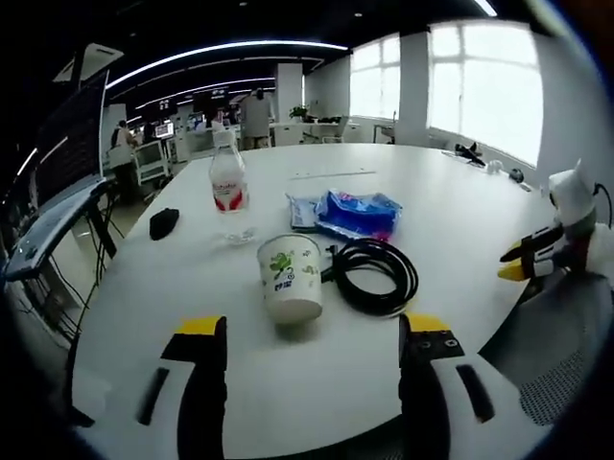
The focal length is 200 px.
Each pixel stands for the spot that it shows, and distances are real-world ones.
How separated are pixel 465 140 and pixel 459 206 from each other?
231.6 centimetres

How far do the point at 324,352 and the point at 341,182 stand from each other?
45.9 centimetres

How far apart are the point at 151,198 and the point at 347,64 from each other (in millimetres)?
5158

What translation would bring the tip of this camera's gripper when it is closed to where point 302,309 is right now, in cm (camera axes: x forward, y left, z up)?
(4.9, 0.7, -2.3)

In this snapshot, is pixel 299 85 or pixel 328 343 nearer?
pixel 328 343

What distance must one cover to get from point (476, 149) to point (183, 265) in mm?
1924

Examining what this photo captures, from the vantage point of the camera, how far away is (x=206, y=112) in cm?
234.2

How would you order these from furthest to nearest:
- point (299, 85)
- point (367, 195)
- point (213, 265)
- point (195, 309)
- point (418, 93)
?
point (299, 85) > point (418, 93) > point (367, 195) > point (213, 265) > point (195, 309)

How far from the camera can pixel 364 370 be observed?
148 millimetres

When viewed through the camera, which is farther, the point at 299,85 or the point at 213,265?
the point at 299,85

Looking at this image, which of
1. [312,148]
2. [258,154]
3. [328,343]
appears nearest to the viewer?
[328,343]

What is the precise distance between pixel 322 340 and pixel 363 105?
15.548 feet

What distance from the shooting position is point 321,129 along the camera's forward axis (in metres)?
3.264

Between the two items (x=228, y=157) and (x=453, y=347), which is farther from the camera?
(x=228, y=157)

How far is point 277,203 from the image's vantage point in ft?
1.436

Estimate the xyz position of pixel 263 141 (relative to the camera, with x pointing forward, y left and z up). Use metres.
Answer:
(2.709, 0.727, 1.266)

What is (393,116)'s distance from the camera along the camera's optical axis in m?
2.968

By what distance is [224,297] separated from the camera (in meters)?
0.221

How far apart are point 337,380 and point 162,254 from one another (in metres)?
0.332

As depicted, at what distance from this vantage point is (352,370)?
0.491 ft

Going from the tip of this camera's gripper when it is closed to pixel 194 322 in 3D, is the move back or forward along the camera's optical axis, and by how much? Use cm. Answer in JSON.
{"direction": "back", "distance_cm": 3.7}

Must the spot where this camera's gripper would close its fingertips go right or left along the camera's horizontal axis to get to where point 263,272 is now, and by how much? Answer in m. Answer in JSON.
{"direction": "left", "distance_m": 0.048}

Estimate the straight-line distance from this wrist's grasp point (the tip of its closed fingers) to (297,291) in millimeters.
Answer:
48

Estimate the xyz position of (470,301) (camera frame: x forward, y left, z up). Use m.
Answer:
(0.198, -0.213, -0.099)

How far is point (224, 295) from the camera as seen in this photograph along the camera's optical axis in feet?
0.732

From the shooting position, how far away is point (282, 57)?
3889 mm

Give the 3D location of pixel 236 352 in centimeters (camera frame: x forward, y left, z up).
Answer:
(16.2, 7.6, -12.3)
